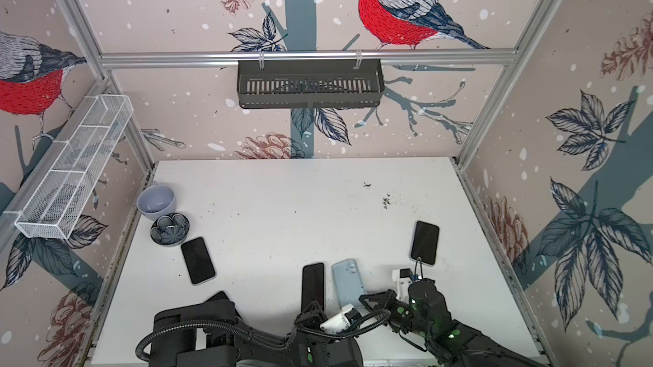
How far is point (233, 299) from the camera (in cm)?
89.7
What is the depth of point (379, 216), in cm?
109.4
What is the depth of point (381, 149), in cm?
126.7
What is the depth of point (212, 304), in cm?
47.9
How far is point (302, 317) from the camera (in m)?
0.75
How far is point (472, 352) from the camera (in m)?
0.59
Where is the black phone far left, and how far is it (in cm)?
(201, 268), 95.8 cm
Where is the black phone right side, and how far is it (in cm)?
(427, 238), 103.5 cm
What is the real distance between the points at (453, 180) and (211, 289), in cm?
92.5
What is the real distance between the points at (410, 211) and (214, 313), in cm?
82.3
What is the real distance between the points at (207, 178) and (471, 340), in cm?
94.6
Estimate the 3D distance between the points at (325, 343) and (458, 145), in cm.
95.7
